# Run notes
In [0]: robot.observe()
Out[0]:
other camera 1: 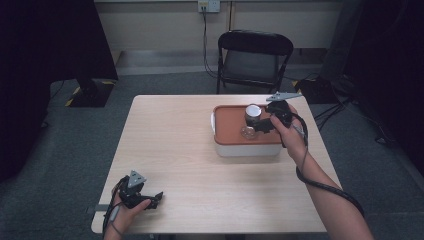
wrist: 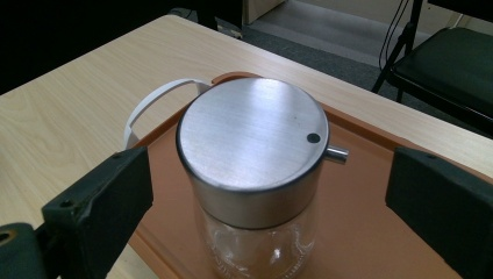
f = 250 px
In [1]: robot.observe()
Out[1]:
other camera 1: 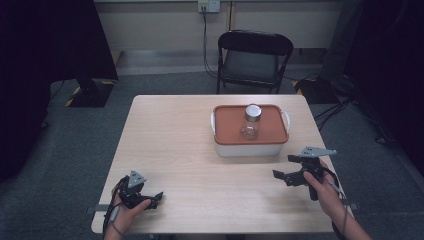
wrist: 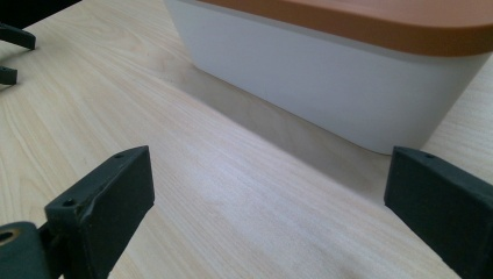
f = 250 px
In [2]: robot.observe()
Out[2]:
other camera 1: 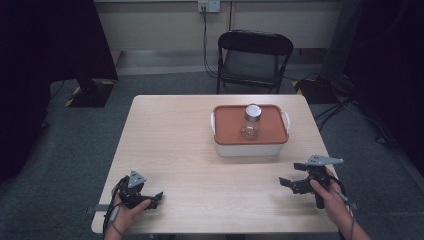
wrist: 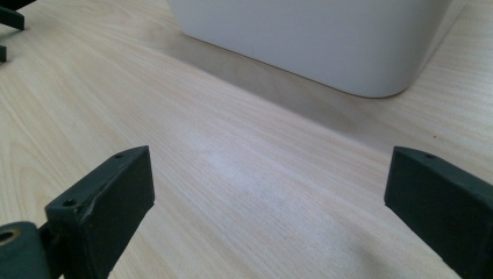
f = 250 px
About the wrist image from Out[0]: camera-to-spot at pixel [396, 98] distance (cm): 124.5
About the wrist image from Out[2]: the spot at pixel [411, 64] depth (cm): 14.8
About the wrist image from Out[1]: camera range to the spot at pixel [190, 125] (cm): 22.6
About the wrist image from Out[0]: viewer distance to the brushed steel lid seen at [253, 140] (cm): 8.1
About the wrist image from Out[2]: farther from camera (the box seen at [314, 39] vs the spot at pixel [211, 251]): box seen at [314, 39]
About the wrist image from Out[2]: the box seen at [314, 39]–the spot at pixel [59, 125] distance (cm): 22.6
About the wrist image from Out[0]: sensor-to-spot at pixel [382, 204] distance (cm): 17.4
